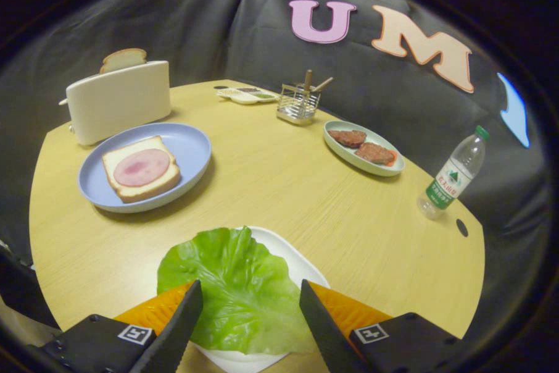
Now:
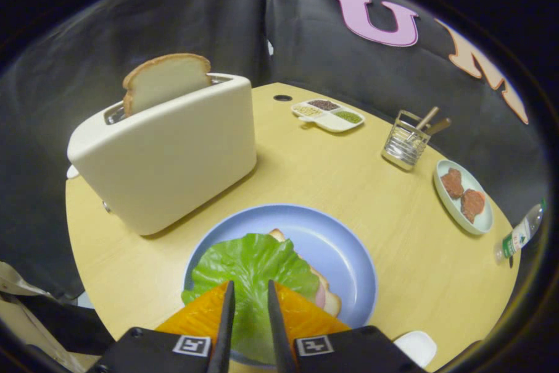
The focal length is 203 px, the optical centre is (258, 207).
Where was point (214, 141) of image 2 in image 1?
[138, 93]
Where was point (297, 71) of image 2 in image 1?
[245, 71]
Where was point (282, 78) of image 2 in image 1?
[233, 76]
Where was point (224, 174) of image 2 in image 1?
[143, 116]
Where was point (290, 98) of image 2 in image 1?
[226, 87]
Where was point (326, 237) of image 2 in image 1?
[189, 145]
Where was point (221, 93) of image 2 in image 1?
[146, 68]
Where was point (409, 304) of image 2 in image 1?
[263, 203]
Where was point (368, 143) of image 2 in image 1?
[269, 111]
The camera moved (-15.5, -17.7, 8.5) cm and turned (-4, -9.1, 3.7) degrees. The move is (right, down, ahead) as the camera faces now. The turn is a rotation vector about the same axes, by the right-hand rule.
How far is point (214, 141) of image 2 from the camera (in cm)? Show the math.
Same point in image 1: (138, 93)
Lens distortion: too large to triangulate
Depth ~ 21.4 cm
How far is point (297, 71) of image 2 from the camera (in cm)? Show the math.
Same point in image 1: (245, 71)
Lens distortion: too large to triangulate
Depth ~ 65.3 cm
